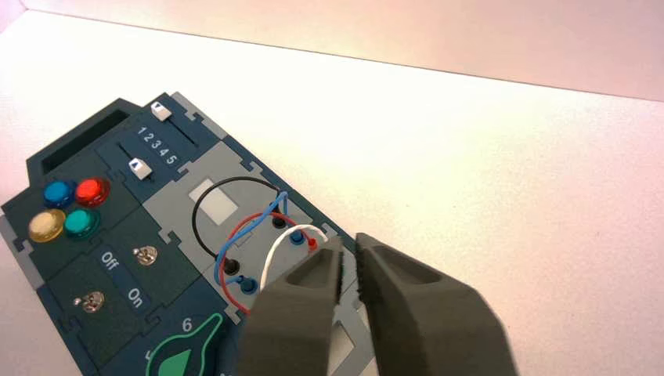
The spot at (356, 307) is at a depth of 10.3 in.
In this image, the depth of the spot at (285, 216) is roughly 11.3 in.
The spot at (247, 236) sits 11.5 in from the camera.
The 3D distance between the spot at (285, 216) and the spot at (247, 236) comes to 1.5 in.
